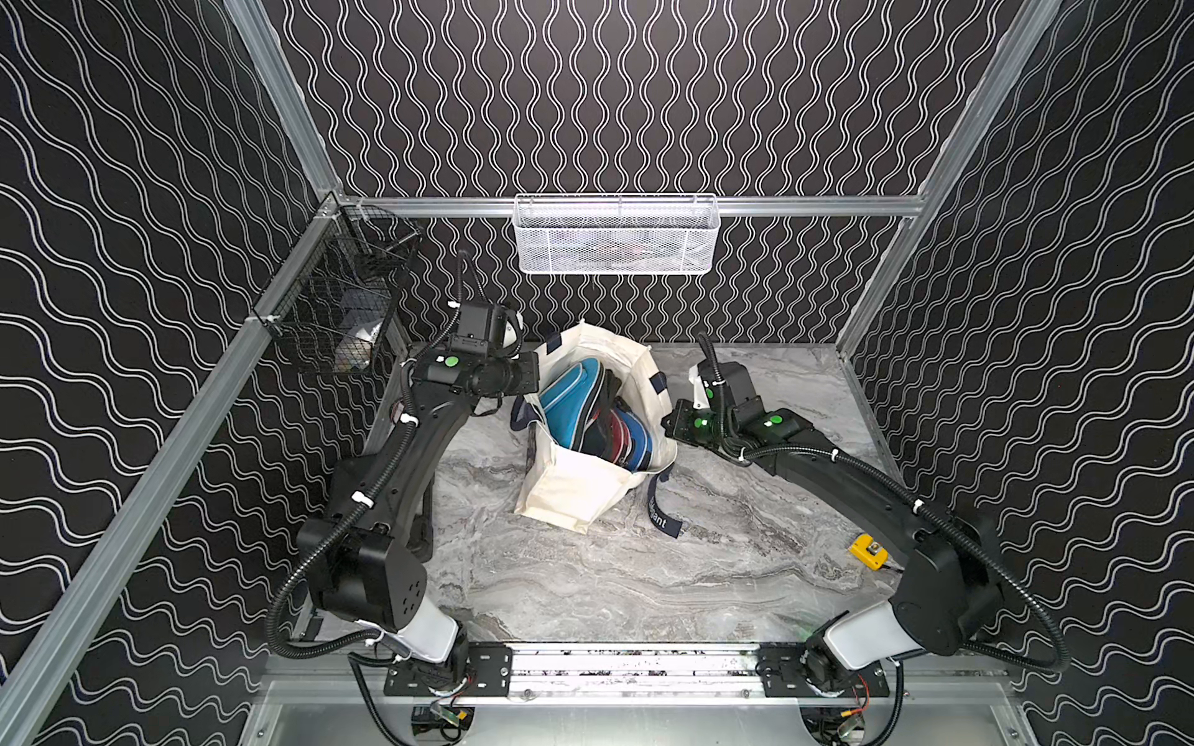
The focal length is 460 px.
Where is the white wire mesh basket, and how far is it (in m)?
(617, 232), 1.296 m
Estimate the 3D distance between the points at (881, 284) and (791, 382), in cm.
29.8
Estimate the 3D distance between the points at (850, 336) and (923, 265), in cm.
25.7
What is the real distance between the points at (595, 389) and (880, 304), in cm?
76.7
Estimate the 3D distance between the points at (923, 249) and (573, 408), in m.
0.81
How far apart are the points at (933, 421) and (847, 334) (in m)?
0.36
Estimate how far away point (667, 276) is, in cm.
111.8
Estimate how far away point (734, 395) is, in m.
0.64
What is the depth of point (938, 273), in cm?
92.6
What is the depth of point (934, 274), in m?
0.94
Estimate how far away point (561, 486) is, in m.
0.81
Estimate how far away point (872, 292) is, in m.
1.10
